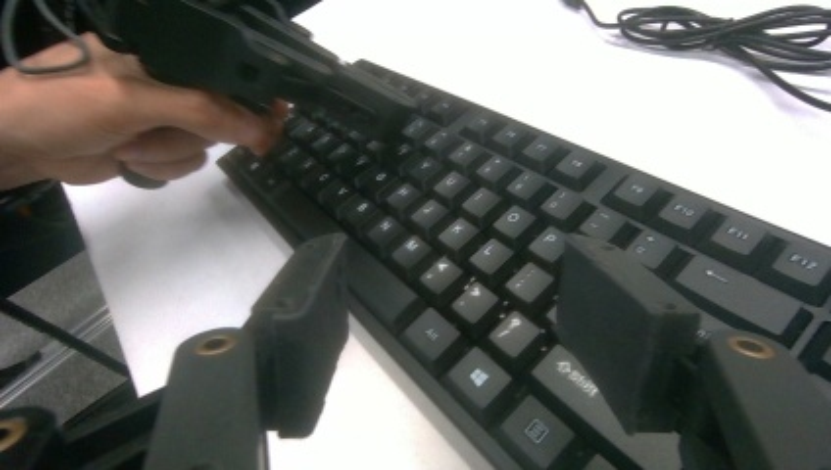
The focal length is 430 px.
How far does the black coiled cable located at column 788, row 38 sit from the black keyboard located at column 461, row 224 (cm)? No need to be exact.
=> 20 centimeters
